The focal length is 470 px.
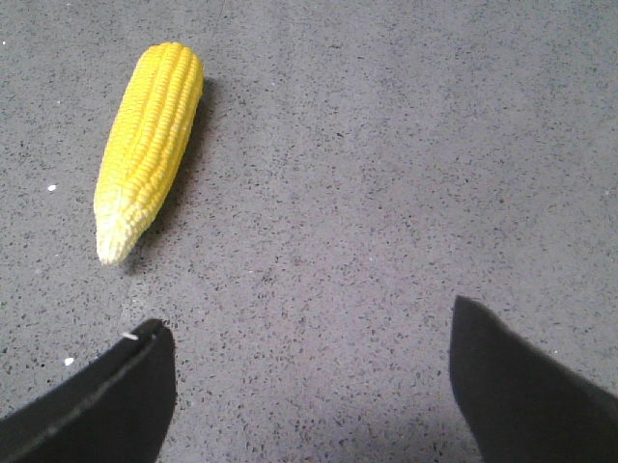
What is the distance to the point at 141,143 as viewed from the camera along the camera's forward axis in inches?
11.95

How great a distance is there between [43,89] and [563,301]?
418mm

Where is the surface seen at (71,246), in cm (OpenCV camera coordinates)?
(-15.3, 1.7, 31.2)

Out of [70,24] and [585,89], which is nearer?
[585,89]

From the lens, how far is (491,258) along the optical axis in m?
0.301

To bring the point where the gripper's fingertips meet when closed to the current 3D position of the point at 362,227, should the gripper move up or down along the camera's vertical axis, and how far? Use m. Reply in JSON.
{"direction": "up", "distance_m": 0.027}

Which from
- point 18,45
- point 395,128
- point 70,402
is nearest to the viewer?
point 70,402

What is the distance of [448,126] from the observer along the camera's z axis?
368 millimetres

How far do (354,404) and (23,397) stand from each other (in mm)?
178

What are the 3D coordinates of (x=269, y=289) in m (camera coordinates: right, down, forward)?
(-0.022, 0.043, 0.291)

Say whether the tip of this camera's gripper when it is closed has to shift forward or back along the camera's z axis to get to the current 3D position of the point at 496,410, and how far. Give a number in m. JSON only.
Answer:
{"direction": "back", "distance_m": 0.023}

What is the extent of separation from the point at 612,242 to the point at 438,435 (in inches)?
6.75

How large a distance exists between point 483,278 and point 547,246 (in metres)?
0.050

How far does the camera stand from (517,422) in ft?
0.283

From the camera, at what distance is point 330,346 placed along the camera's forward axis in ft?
0.887

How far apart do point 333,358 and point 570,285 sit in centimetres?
15.0

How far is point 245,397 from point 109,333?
9.0 cm

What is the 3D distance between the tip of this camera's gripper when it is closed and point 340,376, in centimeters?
15.5

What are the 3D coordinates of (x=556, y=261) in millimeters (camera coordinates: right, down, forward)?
(156, 26, 299)

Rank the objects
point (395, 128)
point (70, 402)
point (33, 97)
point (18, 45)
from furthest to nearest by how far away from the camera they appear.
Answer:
point (18, 45) > point (33, 97) > point (395, 128) > point (70, 402)

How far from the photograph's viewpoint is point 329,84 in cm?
40.0

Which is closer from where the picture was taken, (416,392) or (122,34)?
(416,392)

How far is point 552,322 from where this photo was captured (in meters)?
0.276

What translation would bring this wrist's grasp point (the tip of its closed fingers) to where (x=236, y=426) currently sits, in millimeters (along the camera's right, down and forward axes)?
(-39, 75, 131)

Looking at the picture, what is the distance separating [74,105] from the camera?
387 mm

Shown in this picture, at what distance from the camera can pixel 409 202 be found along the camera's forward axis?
0.328 meters

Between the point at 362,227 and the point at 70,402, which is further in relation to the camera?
the point at 362,227
